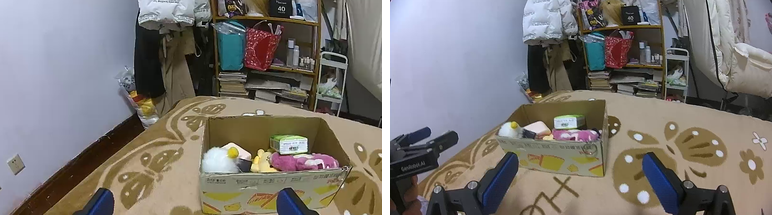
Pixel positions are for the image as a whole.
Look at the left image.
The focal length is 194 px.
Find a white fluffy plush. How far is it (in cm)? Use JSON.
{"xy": [216, 161], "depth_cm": 26.4}
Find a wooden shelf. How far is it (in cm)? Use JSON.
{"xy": [281, 20], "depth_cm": 92.5}
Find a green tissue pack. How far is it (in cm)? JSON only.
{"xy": [289, 144], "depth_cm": 29.6}
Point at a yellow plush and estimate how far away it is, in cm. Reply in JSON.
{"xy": [262, 163], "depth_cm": 32.7}
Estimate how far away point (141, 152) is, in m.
0.48
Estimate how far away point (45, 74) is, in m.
0.77
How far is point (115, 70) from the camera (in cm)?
118.6
